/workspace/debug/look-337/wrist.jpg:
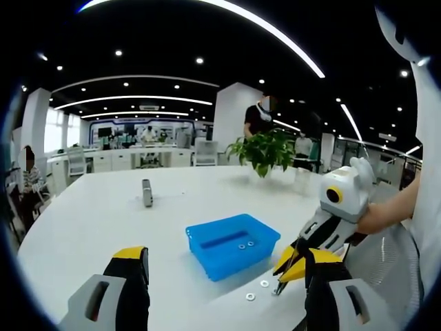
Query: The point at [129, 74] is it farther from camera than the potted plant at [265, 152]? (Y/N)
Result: Y
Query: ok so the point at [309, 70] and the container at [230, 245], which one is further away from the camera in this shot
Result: point at [309, 70]
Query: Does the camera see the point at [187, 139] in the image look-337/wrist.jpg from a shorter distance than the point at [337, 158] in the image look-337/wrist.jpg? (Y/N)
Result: Y
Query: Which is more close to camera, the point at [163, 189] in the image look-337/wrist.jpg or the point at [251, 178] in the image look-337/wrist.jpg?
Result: point at [163, 189] in the image look-337/wrist.jpg
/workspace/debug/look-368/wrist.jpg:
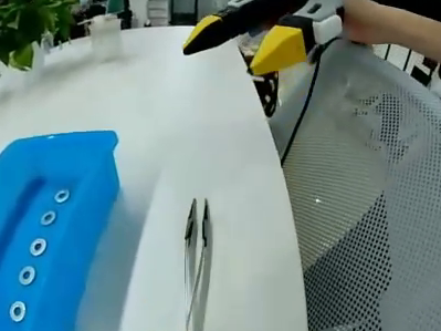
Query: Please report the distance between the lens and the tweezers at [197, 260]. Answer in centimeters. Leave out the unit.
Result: 15
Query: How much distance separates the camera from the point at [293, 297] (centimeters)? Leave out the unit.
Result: 14
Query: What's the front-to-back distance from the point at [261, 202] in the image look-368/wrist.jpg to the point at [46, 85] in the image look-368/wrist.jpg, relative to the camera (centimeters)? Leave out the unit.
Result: 24
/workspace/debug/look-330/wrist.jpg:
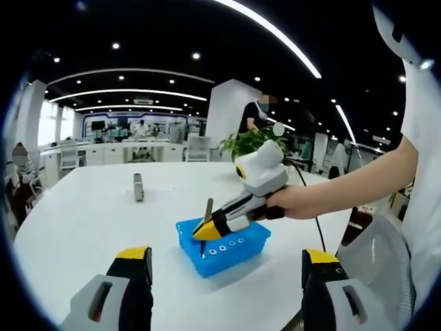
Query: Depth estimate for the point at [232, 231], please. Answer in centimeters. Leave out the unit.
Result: 21
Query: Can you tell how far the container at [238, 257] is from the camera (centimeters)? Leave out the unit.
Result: 24
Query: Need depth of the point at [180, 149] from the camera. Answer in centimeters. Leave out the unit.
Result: 268
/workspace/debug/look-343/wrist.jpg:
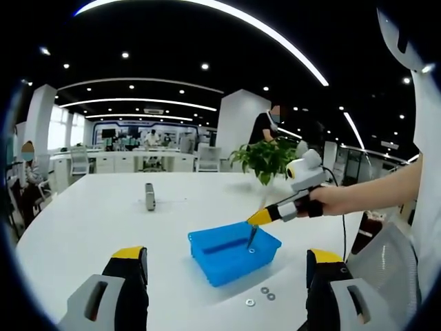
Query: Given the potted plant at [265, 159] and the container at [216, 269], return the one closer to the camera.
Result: container
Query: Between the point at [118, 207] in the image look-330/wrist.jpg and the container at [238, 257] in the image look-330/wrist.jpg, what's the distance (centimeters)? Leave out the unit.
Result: 38
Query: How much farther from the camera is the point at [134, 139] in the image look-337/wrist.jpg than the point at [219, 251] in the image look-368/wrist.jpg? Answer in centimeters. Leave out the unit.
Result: 414
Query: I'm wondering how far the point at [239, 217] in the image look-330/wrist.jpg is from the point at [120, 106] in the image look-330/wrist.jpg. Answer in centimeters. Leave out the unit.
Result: 612
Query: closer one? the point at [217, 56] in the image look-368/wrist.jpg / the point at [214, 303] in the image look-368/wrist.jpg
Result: point at [214, 303] in the image look-368/wrist.jpg
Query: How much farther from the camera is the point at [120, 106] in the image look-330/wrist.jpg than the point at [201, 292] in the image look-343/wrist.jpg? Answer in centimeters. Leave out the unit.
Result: 362
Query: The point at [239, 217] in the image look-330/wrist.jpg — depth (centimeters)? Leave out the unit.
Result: 21
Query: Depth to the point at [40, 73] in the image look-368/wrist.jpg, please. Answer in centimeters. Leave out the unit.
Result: 56
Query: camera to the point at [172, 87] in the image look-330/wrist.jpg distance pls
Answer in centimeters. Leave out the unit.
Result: 384
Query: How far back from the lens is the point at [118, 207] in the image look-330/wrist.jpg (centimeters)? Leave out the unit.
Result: 35
